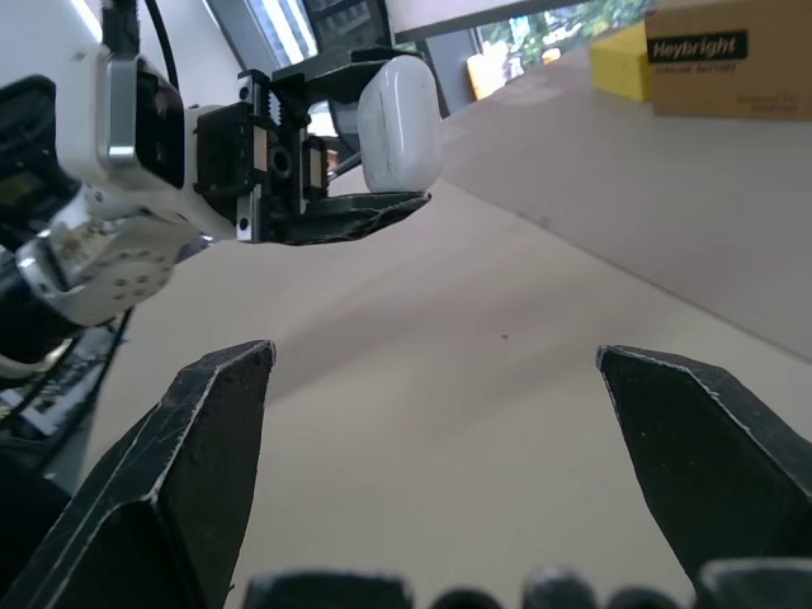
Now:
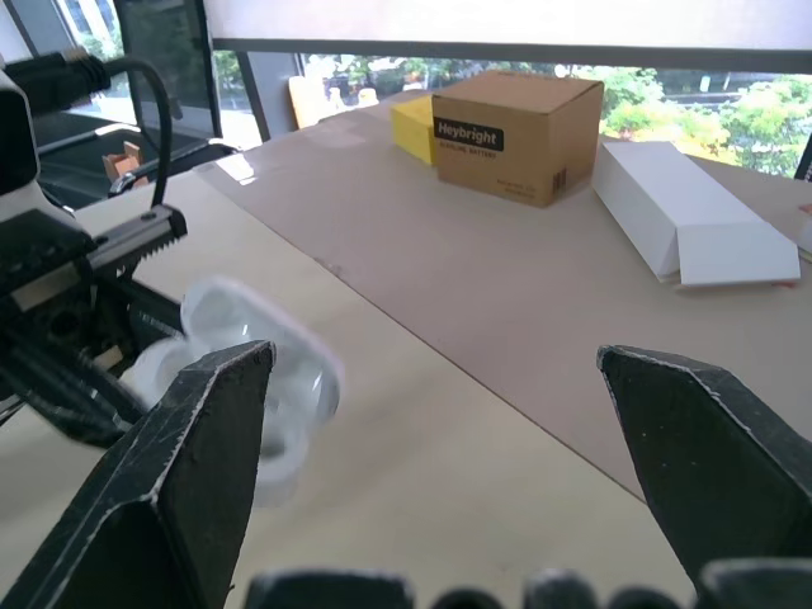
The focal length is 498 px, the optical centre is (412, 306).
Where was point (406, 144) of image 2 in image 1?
[610, 84]
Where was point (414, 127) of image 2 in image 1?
[620, 61]
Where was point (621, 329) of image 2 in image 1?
out of view
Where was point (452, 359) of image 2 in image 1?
[700, 304]
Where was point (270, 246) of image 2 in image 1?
[469, 207]
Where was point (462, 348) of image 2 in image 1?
[713, 290]
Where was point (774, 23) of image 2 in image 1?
out of view
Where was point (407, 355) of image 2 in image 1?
[640, 302]
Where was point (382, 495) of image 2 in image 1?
hidden
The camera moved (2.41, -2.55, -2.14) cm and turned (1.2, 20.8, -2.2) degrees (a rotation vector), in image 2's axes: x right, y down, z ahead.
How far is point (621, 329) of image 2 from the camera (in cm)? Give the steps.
In image 1: out of view, so can't triangulate
Estimated depth ≈ 31.9 cm
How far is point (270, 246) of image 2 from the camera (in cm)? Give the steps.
In image 1: (469, 207)
Lens distortion: small
With the camera's turn undone = (469, 207) rotated by (-1.2, -20.8, 2.2) degrees = (289, 214)
Shift in y = 214 - 246 = -32 px
Pixels from centre = 214 - 306 = -92 px
Depth = (focal length · move down - pixels from centre · move ahead) / shift = (498 · (-2.55) - (-92) · (-2.14)) / (-32) = (-1269.9 - 196.88) / (-32) = -1466.78 / (-32) = 45.8 cm
